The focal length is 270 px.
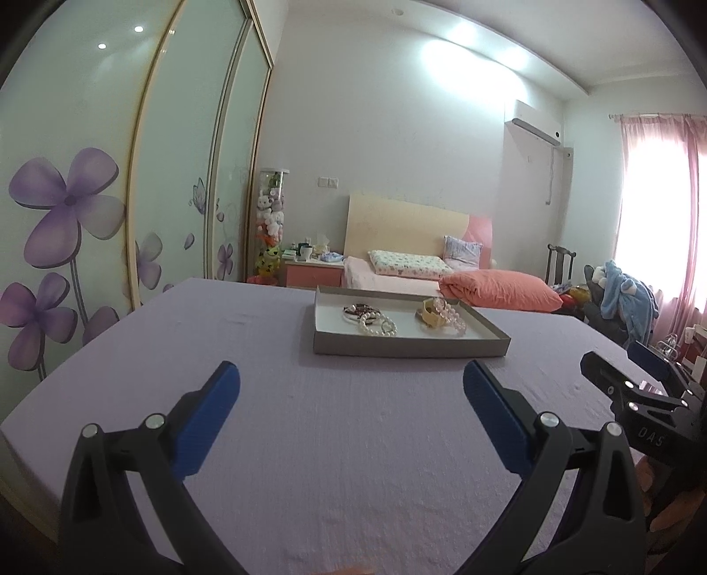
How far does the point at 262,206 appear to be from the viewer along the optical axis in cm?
208.0

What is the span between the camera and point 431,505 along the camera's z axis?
0.158 meters

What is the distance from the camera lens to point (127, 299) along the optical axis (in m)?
0.701

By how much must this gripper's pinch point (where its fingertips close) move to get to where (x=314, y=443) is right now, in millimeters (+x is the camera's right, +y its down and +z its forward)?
(-34, 106, 87)

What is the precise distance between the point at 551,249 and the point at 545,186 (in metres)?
0.890

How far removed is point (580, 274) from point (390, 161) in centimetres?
241.6

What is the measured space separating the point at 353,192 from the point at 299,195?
47.9 centimetres

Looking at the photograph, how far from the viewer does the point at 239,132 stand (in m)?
1.628

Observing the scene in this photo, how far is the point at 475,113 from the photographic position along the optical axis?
7.173 ft

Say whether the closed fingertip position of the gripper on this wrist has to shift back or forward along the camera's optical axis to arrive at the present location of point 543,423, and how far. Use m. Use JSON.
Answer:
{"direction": "back", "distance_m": 0.069}

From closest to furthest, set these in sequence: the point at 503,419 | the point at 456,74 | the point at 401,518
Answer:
1. the point at 503,419
2. the point at 401,518
3. the point at 456,74

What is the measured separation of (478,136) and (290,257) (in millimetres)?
2231

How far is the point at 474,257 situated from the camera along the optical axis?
7.889ft

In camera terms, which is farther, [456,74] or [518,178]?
[518,178]

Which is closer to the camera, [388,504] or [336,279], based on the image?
[388,504]

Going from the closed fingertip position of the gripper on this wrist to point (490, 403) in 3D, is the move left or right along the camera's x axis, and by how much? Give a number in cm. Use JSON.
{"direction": "right", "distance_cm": 5.2}

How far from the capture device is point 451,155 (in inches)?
91.04

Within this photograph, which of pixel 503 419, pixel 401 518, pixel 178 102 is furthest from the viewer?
pixel 178 102

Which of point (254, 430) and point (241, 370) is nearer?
point (254, 430)

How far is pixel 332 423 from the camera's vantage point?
246 mm

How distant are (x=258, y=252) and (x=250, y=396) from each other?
2.184 m

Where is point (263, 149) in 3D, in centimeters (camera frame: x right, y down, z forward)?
(-80.5, -125.1, 211.9)

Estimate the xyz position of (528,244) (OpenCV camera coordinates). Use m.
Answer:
(2.062, -0.515, 2.677)

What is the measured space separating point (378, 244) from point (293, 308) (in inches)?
78.03

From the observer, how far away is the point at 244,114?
5.292 ft

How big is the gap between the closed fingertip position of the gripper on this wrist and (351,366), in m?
0.229

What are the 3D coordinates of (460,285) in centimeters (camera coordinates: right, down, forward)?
(65.6, -2.0, 157.1)
